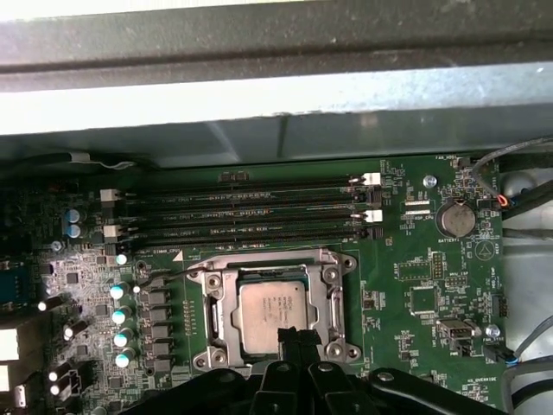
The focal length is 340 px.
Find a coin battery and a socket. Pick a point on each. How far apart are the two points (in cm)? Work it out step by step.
Coin battery: at (455, 220), depth ≈ 20.2 cm
Socket: at (274, 306), depth ≈ 20.1 cm
Difference across the image ≈ 11.9 cm
Depth difference = 20.2 - 20.1 = 0.1 cm
Total distance = √(difference across the image² + depth difference²) = √(11.9² + 0.1²) = 11.9 cm
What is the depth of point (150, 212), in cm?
20.5
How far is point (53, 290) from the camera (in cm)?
20.8
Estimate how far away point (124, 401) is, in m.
0.21
